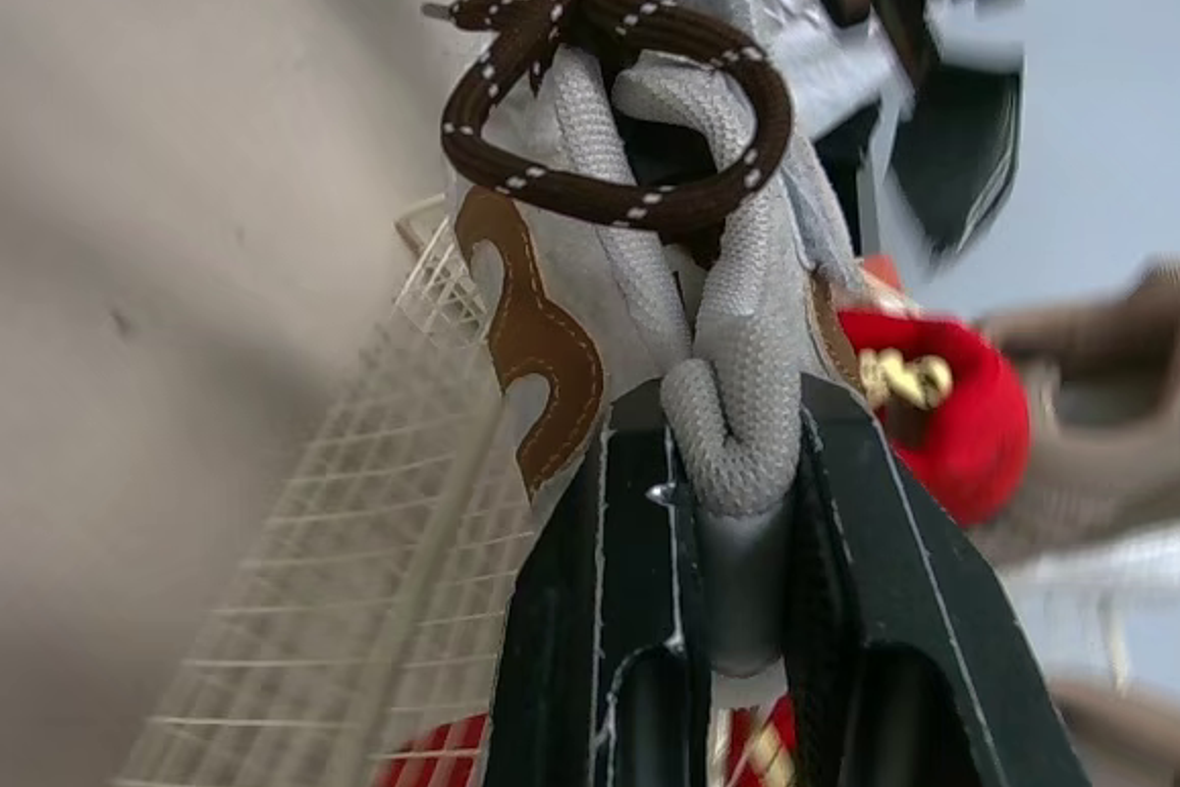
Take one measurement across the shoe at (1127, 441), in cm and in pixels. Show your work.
Physical size ≈ 8.3 cm
Endpoints: (1089, 303), (1151, 527)
Size in the image = sqrt((1151 - 1089)^2 + (527 - 303)^2) = 232 px
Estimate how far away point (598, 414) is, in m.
0.098
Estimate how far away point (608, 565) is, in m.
0.061
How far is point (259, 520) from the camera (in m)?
0.244
